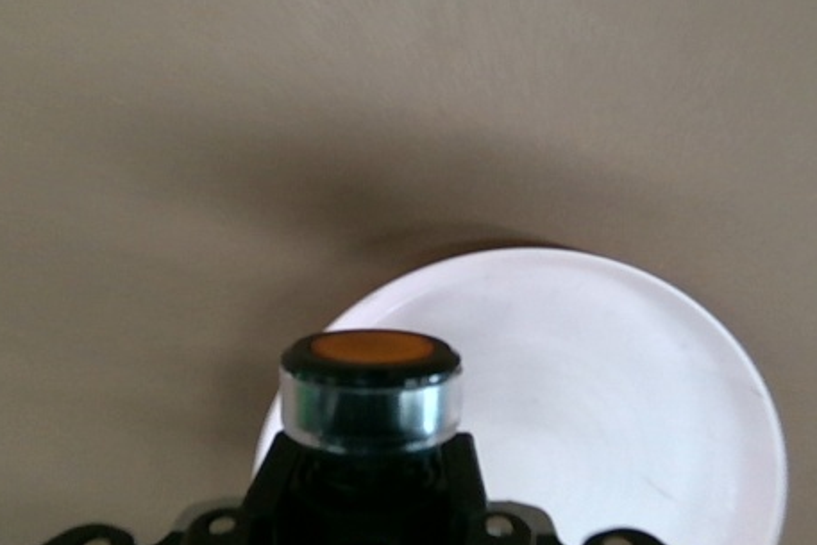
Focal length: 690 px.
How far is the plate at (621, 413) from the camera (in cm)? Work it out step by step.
Physical size ≈ 15.8 cm
Edge pixels: (395, 281), (784, 514)
Apparent size = √((784 − 395)² + (514 − 281)²) = 453 px
Distance from the camera = focal length × physical size / apparent size = 690 × 15.8 / 453 = 24.1 cm
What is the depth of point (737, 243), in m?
0.241
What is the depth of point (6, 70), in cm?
22.7
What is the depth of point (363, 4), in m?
0.224
